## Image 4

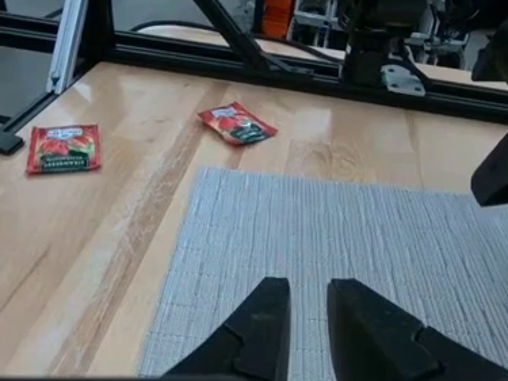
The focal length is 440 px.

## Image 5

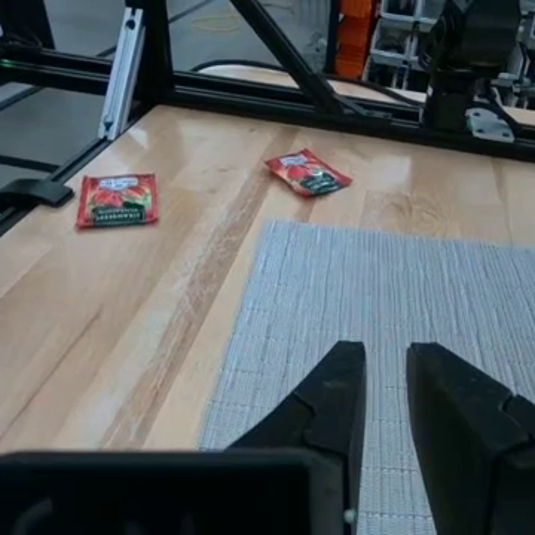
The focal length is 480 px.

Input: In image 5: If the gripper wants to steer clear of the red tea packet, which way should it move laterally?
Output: Right.
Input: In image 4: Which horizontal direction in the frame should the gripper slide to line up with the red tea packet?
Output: Left.
